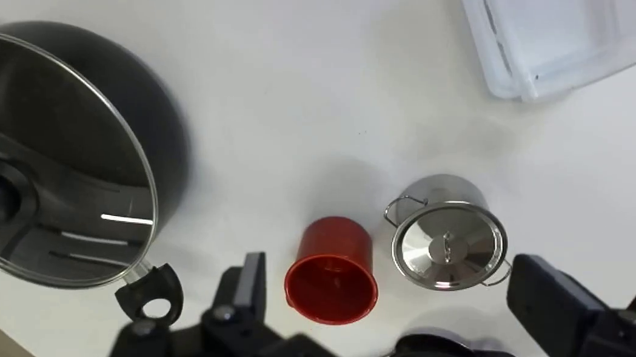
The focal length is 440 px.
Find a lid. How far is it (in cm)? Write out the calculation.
Pixel: (451, 236)
Endpoints: (393, 246), (505, 246)
Size in pixels = 505 - 393 = 112 px
Actual size: about 9.8 cm
Depth = focal length * actual size / size in pixels = 440 * 9.8 / 112 = 38.5 cm
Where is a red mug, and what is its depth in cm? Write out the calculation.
Pixel: (330, 283)
Endpoints: (322, 218), (335, 324)
Size in pixels = sqrt((335 - 322)^2 + (324 - 218)^2) = 107 px
Actual size: about 11.3 cm
Depth = focal length * actual size / size in pixels = 440 * 11.3 / 107 = 46.5 cm
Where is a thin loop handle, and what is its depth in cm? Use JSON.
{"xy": [408, 197], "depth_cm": 43.7}
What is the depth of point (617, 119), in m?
0.39
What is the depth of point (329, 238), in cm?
44.8
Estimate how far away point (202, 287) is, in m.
0.58
